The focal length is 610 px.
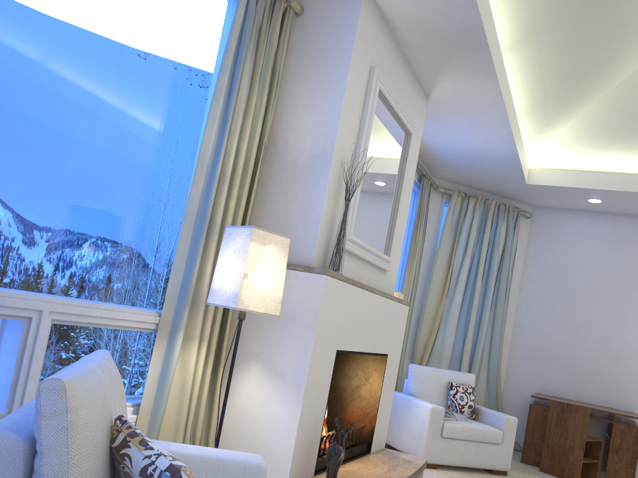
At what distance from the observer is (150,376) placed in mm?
2388

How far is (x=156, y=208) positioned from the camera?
247 cm

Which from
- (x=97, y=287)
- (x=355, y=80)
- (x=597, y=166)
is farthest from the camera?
(x=597, y=166)

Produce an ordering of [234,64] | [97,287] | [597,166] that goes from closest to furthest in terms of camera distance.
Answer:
[97,287], [234,64], [597,166]

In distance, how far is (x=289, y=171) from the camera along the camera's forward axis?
293 centimetres

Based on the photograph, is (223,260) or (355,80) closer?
(223,260)

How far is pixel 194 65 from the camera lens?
2.60 m

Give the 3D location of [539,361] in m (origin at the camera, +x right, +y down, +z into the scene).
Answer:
(2.23, 1.24, 6.06)

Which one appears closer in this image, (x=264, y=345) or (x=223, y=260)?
(x=223, y=260)

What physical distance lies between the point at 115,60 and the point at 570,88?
3666 millimetres

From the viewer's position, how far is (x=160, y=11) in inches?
93.8

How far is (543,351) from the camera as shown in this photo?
6068 mm

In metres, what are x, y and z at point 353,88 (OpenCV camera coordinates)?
(0.17, -0.72, 2.98)

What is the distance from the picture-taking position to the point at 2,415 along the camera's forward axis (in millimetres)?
1828

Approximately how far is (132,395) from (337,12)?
1995mm

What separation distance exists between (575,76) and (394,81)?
5.98 feet

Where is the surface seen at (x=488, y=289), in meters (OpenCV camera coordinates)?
(1.68, 0.50, 6.02)

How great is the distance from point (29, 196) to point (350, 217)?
1553 mm

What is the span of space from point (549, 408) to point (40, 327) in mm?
4403

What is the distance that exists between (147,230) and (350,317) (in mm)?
1106

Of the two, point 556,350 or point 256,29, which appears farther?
point 556,350

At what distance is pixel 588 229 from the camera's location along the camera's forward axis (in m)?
6.14

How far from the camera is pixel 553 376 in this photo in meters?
5.98
